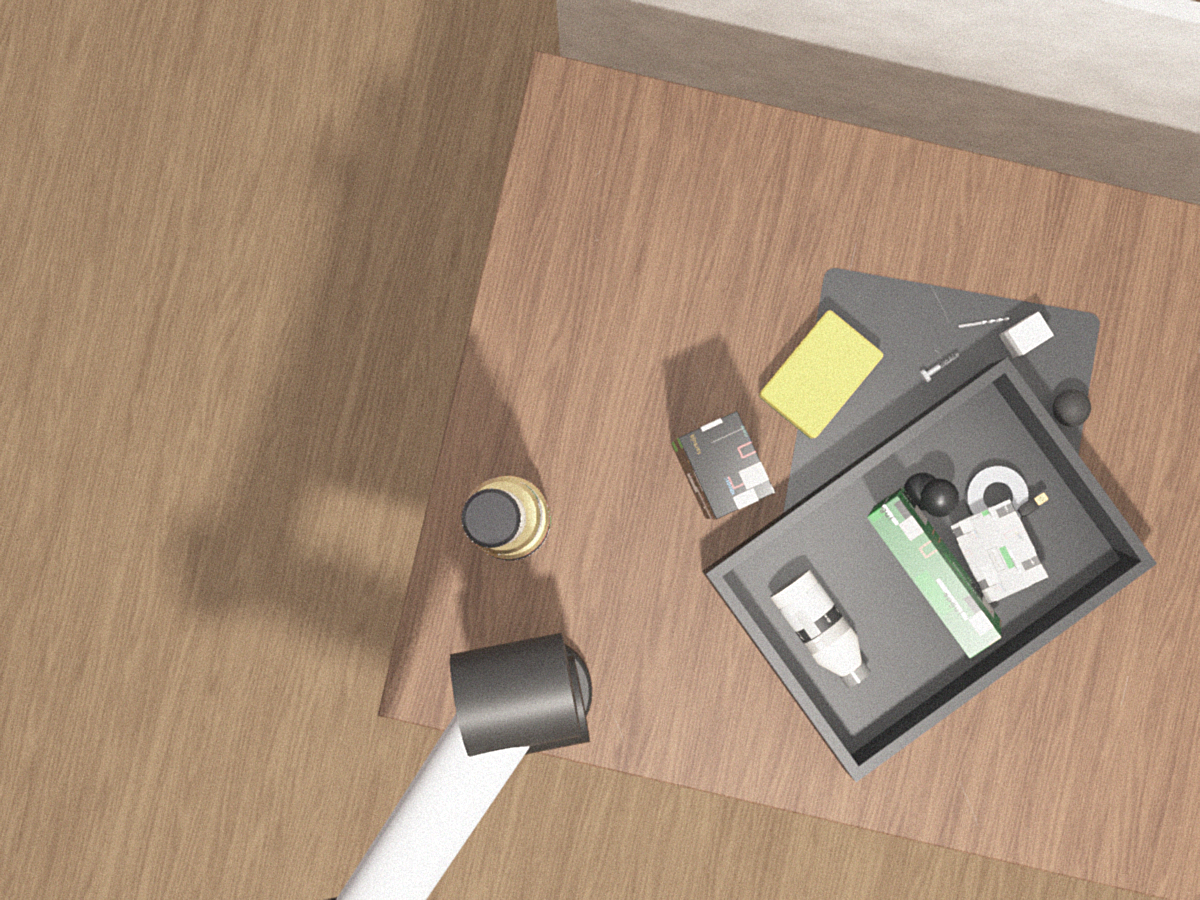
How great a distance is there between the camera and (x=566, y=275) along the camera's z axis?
6.135 ft

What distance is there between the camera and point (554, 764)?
2681mm

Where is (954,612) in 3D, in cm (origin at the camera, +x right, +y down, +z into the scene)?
(35.3, 16.2, 174.6)

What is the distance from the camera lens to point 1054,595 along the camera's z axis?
1858 mm

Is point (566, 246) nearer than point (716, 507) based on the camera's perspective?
No

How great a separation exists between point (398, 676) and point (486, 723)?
0.498 m

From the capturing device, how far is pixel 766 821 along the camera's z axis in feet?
8.796

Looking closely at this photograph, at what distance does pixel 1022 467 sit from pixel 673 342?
39.4 cm

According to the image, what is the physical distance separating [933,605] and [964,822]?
0.266 metres

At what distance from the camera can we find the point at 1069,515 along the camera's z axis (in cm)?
186.1

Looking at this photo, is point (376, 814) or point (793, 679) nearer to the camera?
point (793, 679)

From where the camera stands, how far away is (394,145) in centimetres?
271.1

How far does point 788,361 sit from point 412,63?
1.128m

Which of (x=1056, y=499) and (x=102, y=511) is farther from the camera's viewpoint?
(x=102, y=511)

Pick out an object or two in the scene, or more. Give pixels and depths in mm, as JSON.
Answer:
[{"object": "box", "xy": [999, 551], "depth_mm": 1807}, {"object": "ball", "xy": [1071, 408], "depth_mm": 1829}]

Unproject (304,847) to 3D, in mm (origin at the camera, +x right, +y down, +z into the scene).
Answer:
(-451, 607, 2674)

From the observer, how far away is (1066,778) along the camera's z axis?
1856mm

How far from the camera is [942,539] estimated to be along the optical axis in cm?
185.9
